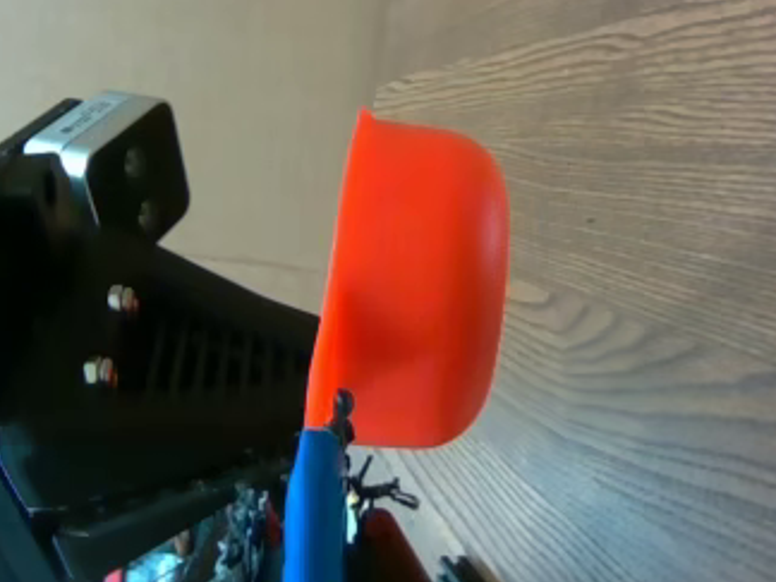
The axial distance from the jaws to the orange-red scoop is 0.045 metres.
Before approaching the orange-red scoop, the arm must first move 0.014 metres to the right and 0.004 metres up.
